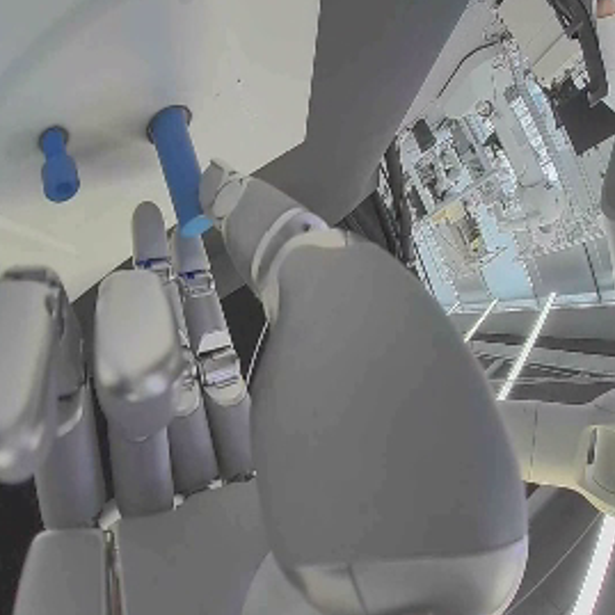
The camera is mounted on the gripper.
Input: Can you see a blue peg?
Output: Yep.
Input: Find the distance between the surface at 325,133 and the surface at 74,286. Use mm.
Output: The surface at 325,133 and the surface at 74,286 sit about 231 mm from each other.
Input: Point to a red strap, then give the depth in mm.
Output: The camera can't see the red strap from here.
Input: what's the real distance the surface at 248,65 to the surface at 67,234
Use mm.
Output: Taking depth into account, the surface at 248,65 and the surface at 67,234 are 123 mm apart.
